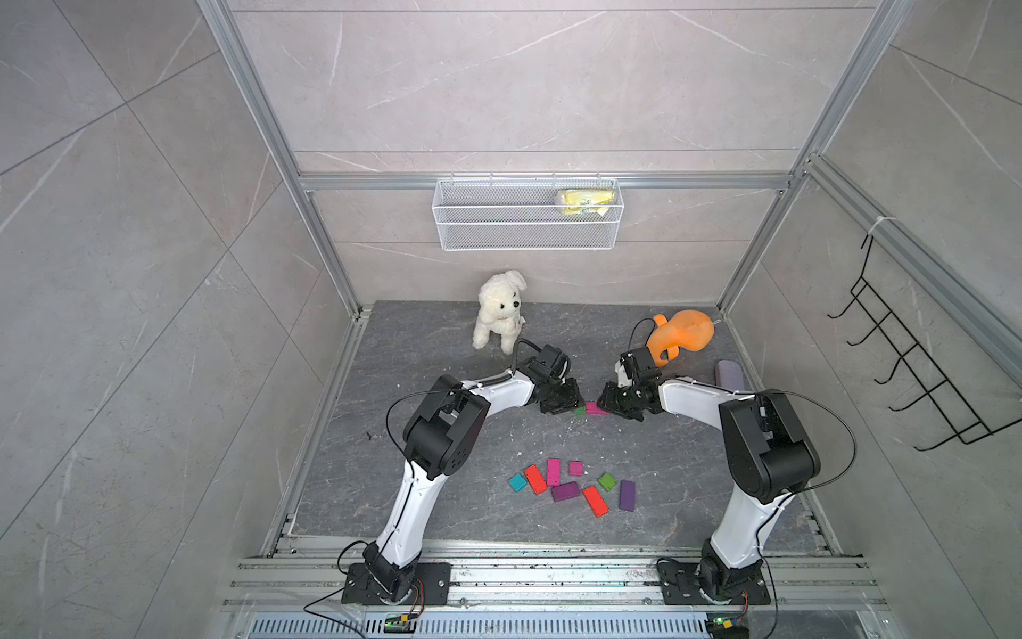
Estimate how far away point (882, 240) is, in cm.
70.2
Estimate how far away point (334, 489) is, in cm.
87.9
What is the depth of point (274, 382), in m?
0.869
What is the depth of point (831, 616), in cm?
72.1
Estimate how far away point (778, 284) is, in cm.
104.4
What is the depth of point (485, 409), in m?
0.586
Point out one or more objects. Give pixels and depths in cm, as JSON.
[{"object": "purple block", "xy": [627, 491], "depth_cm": 87.0}, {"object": "red block", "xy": [538, 484], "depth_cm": 87.1}, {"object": "upright magenta block", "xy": [553, 465], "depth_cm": 88.8}, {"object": "teal cube block", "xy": [517, 483], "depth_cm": 86.9}, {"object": "aluminium mounting rail", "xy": [815, 568], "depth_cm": 78.4}, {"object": "yellow packet in basket", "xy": [599, 202], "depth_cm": 86.1}]
